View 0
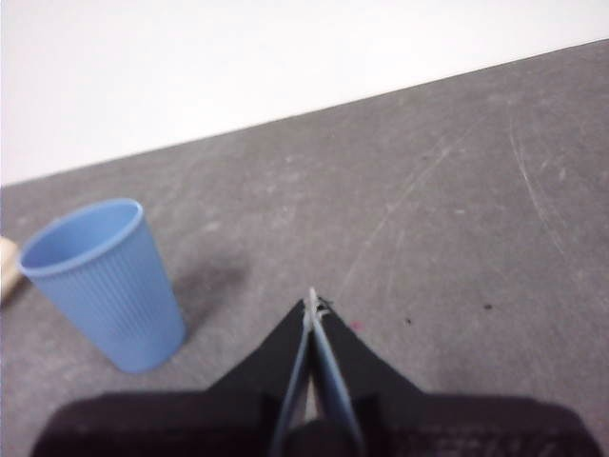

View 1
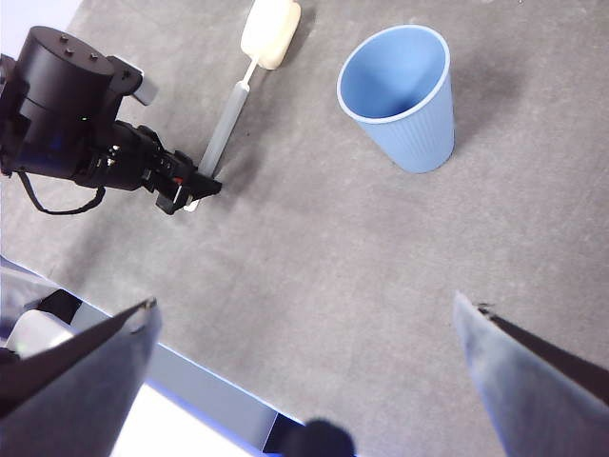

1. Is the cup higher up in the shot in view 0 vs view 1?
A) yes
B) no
B) no
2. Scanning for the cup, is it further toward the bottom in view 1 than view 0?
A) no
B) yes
A) no
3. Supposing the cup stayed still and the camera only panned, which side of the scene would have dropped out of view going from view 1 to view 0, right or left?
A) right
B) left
B) left
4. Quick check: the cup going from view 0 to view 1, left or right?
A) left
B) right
B) right
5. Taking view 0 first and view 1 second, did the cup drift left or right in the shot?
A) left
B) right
B) right
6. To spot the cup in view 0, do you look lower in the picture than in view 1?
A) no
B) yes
B) yes
